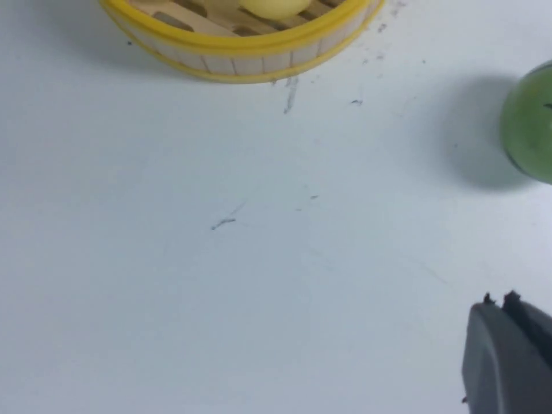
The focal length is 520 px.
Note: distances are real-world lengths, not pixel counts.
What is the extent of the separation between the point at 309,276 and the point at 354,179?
72mm

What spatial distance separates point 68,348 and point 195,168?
14.7 centimetres

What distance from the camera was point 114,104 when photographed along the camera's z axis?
1.178ft

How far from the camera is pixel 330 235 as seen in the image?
0.348 m

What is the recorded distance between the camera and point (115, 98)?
0.359 metres

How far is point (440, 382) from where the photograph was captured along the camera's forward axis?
339 mm

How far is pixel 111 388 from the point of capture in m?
0.349

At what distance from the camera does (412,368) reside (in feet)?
1.116

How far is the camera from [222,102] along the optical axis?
356 mm

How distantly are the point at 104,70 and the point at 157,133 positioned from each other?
5.6 cm

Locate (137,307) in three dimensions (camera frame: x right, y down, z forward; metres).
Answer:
(-0.093, 0.067, 0.352)

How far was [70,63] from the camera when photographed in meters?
0.362

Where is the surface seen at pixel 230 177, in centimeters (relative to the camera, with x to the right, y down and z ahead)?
(-3.1, -2.0, 35.3)

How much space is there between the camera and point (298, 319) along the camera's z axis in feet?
1.135

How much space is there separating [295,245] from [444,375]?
130 millimetres

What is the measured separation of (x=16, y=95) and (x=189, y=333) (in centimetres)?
19.9

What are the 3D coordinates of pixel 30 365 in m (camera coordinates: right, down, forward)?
(-0.163, 0.106, 0.353)

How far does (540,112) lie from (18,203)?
0.330 meters
